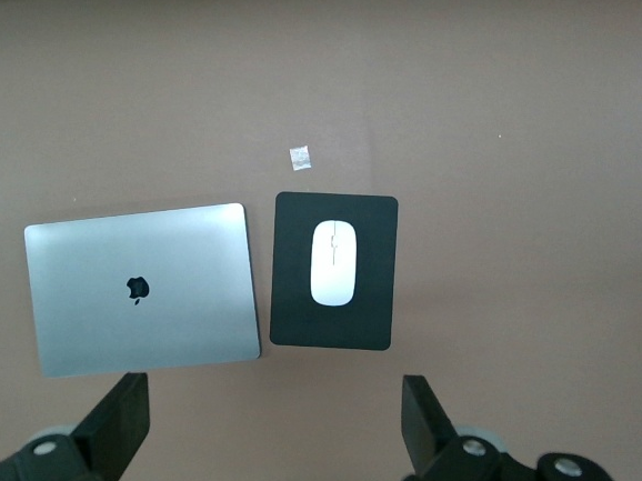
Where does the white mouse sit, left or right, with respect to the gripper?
Right
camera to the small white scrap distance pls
Approx. 57.9 cm
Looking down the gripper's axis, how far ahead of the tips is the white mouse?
Approx. 41.4 cm
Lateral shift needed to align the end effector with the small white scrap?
Right 0.3 cm
